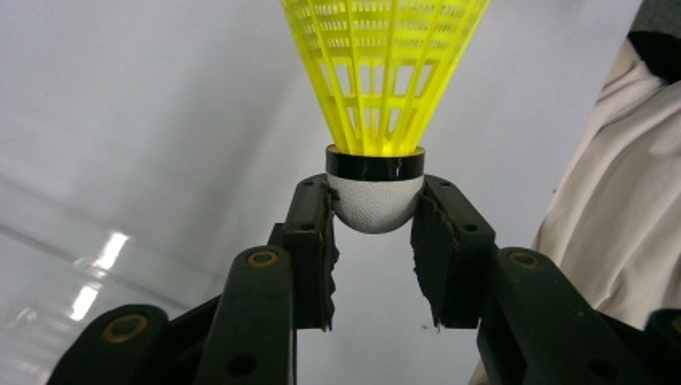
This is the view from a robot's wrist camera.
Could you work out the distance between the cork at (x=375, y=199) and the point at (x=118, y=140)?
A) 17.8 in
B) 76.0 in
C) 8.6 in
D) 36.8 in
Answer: C
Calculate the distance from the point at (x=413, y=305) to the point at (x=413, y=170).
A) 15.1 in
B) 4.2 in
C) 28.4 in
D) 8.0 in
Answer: D
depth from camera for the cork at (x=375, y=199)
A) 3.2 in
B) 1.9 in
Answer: A
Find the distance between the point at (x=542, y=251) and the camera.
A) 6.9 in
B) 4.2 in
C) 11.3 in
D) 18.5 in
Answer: C
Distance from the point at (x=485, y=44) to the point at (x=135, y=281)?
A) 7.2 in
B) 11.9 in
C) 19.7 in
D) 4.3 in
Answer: B
